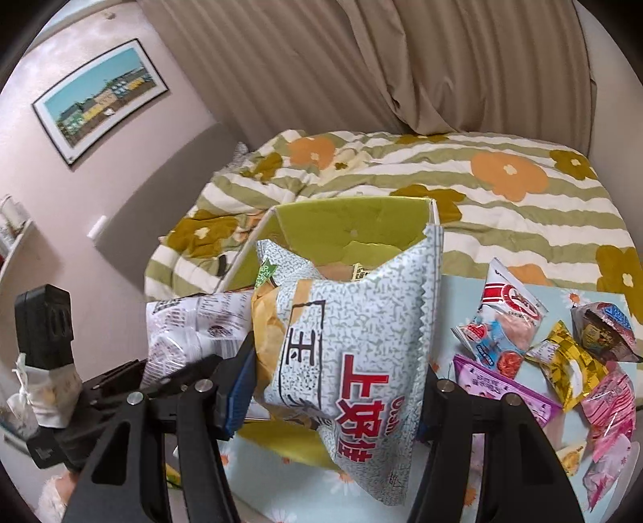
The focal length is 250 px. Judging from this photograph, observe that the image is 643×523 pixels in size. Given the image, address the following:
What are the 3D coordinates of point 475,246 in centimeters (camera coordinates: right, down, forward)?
(37.9, -6.8, 52.3)

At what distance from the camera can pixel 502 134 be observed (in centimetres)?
75.1

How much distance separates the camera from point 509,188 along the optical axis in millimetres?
564

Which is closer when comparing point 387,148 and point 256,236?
point 256,236

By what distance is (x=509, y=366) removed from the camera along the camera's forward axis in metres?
0.196

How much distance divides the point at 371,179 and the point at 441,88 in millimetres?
595

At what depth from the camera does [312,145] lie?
1.040 meters

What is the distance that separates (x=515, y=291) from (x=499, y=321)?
0.048 meters

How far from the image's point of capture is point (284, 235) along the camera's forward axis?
0.403 metres

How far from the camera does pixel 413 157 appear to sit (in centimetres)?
80.6

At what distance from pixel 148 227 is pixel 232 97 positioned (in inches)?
35.18

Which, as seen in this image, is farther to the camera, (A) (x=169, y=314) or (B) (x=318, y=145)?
(B) (x=318, y=145)

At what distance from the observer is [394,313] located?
6.7cm

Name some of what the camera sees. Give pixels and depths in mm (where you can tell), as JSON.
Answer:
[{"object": "striped floral bed", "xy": [502, 177], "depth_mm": 585}, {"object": "grey speckled chip bag", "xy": [354, 342], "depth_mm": 69}, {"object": "worktop", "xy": [362, 495]}]

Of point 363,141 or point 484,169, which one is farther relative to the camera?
point 363,141

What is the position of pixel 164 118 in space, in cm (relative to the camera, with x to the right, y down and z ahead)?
(-89.2, -87.8, 97.1)

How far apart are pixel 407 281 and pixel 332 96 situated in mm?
1328

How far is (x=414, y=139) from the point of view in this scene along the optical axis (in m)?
0.897
